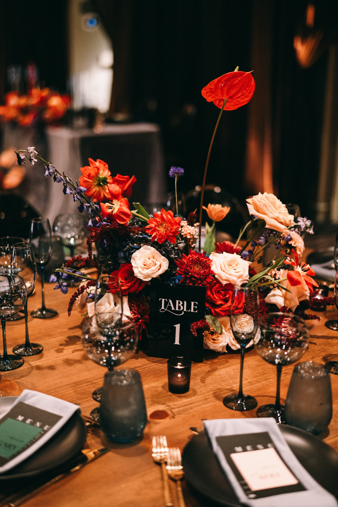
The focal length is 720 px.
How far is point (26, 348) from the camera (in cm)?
140.7
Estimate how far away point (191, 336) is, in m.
1.354
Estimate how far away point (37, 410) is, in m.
1.135
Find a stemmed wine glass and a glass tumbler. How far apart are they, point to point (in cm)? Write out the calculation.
Stemmed wine glass: pixel (108, 330), depth ≈ 116.9 cm
Glass tumbler: pixel (122, 406), depth ≈ 107.7 cm
Gap in the image plane ≈ 10.7 cm
Depth gap = 116.9 − 107.7 = 9.2 cm
Straight-line distance = √(gap in the image plane² + depth gap²) = √(10.7² + 9.2²) = 14.1 cm
